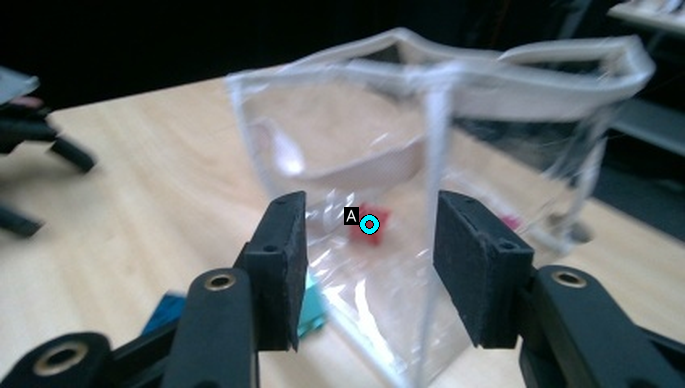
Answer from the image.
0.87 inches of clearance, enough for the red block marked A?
No.
